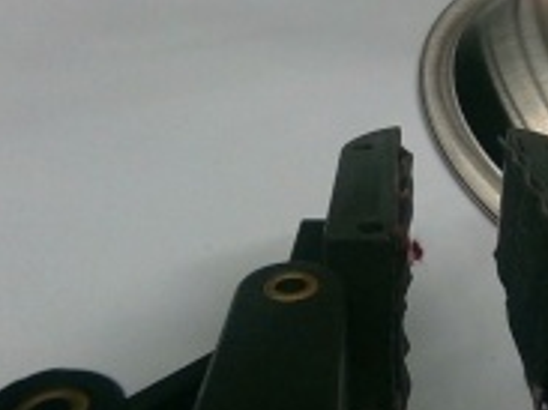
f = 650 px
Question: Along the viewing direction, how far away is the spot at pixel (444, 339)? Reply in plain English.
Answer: Around 5.0 inches.

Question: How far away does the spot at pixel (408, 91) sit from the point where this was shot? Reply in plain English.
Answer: It's roughly 6.9 inches from the lens.

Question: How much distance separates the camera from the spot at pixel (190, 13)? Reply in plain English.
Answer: About 7.8 inches from the camera.

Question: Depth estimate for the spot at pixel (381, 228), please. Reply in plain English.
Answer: The depth is 2.8 inches.

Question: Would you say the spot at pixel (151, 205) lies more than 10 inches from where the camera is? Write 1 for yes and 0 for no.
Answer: 0

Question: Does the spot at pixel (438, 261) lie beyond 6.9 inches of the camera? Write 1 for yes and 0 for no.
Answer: 0

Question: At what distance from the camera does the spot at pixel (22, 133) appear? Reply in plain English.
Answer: The camera is 6.7 inches from the spot at pixel (22, 133).

